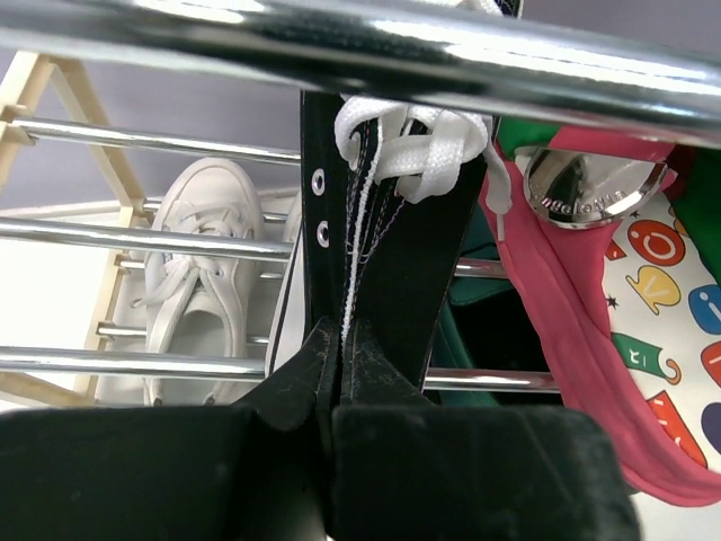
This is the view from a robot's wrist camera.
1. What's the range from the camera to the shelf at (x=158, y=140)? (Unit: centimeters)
Approx. 22.0 cm
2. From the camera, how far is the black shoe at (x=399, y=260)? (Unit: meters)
Approx. 0.148 m
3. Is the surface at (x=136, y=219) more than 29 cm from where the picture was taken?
Yes
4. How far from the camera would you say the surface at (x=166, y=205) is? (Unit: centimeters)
Approx. 33.9 cm
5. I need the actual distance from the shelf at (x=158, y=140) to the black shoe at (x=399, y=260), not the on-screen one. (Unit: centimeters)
Approx. 14.9 cm
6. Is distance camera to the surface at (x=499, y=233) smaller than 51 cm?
Yes
